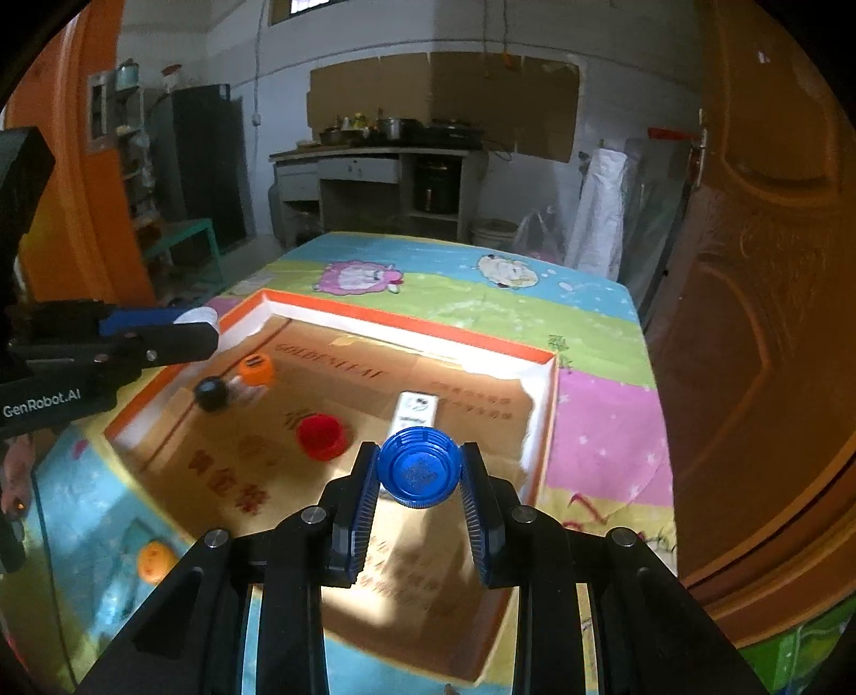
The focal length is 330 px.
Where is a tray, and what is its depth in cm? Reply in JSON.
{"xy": [418, 324], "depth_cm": 27.6}
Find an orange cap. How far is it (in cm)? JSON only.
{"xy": [255, 370], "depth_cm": 24.3}
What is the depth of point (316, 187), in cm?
163.3
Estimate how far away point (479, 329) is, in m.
0.324
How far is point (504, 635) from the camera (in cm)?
12.2
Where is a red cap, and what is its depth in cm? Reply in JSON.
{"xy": [320, 436], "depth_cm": 20.1}
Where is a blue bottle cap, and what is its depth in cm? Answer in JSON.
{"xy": [419, 473], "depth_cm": 11.3}
